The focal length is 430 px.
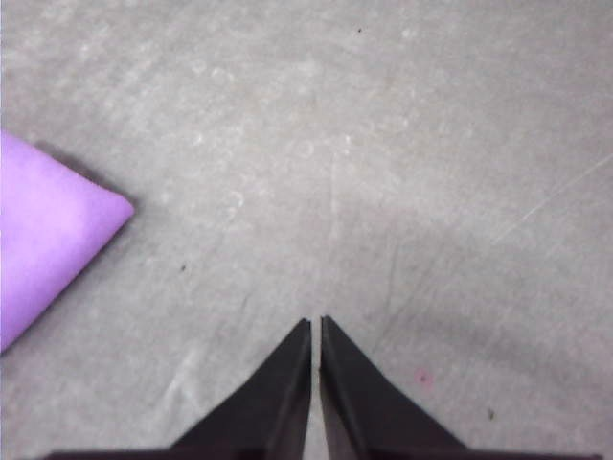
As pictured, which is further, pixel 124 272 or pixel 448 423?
pixel 124 272

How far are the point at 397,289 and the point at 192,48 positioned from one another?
26.6 centimetres

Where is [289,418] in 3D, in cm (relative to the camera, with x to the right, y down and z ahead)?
(-0.4, 3.3, 7.6)

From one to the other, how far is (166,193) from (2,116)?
16.5cm

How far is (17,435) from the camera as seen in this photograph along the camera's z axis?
237 mm

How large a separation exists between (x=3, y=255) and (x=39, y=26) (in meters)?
0.255

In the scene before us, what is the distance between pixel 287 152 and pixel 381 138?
0.069m

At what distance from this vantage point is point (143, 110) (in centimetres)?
34.0

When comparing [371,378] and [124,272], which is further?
[124,272]

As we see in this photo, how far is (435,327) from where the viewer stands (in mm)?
251

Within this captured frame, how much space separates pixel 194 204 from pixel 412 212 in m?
0.147

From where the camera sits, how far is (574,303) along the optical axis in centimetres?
25.2

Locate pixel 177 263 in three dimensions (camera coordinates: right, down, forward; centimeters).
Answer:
(-8.8, 2.2, 27.9)

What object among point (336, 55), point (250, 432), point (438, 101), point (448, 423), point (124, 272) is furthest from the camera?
point (336, 55)

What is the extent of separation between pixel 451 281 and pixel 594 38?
244 millimetres

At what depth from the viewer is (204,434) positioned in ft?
0.229

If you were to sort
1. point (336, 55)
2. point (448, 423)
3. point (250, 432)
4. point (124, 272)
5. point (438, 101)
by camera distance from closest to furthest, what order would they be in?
1. point (250, 432)
2. point (448, 423)
3. point (124, 272)
4. point (438, 101)
5. point (336, 55)

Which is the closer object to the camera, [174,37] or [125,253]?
[125,253]

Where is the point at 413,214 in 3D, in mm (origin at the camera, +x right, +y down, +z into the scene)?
(65, -10, 284)

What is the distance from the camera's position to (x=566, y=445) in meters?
0.220

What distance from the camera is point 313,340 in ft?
0.359

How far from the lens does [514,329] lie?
0.248 metres

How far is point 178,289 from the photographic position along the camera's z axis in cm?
27.0
